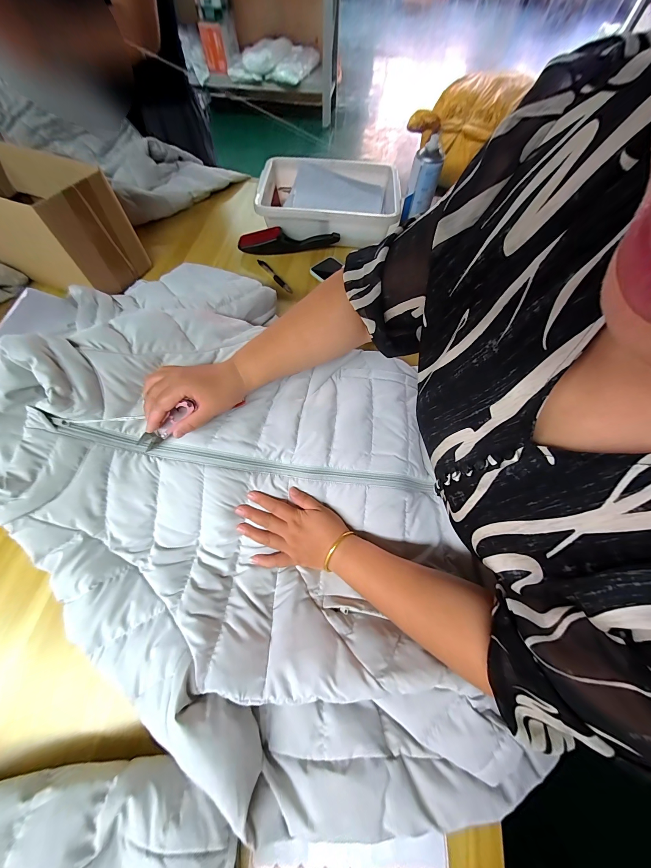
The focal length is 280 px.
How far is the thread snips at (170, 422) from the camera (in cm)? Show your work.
Edges: (141, 447), (194, 402)
Actual size: about 8.8 cm
Size in pixels = sqrt((194 - 141)^2 + (447 - 402)^2) = 70 px
Depth = focal length * actual size / size in pixels = 280 * 8.8 / 70 = 35.2 cm
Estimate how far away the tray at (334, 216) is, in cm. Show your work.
Edges: (254, 200), (401, 208)
Actual size: about 37.2 cm
Size in pixels = sqrt((401 - 254)^2 + (208 - 200)^2) = 147 px
Depth = focal length * actual size / size in pixels = 280 * 37.2 / 147 = 70.9 cm
